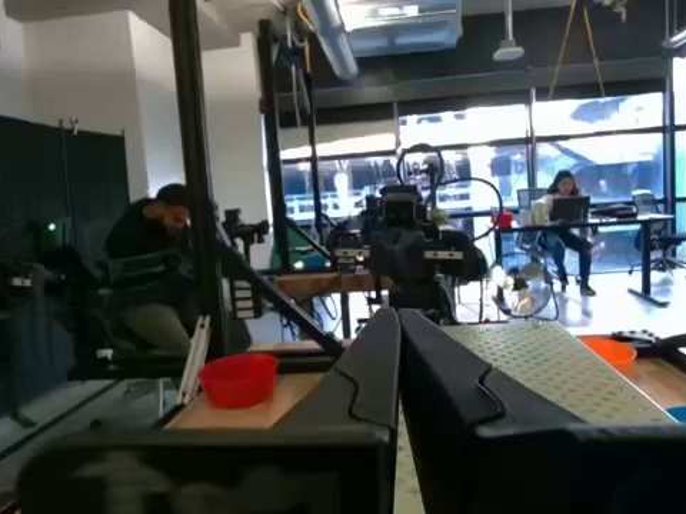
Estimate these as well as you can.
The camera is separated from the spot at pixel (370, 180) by 453.5 cm.
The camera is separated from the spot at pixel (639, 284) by 423.4 cm.
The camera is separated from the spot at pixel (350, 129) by 455.1 cm.
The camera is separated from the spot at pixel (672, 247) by 427.3 cm.
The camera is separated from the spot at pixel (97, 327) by 86.0 cm.
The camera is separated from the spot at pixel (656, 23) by 410.5 cm.
